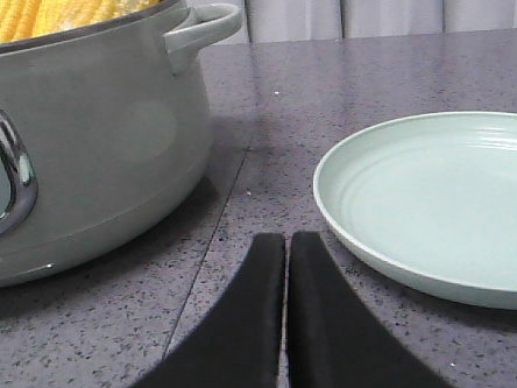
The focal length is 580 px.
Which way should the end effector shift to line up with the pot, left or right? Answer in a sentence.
To reach the pot, the hand has to go left.
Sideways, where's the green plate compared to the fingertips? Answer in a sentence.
Lining my fingers up with the green plate takes a sideways move of 0.124 meters right.
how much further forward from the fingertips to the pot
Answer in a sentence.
The fingertips would draw level with the pot after a forward move of 0.157 meters.
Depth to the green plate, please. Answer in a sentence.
From the viewpoint of this photo, the green plate is 0.346 meters away.
